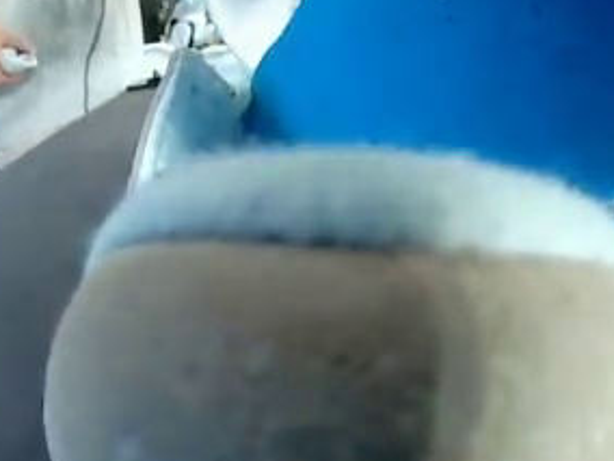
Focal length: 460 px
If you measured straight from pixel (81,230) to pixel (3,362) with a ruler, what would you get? ~0.131 m
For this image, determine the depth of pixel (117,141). ~0.482 m
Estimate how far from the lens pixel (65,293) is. ~0.227 m
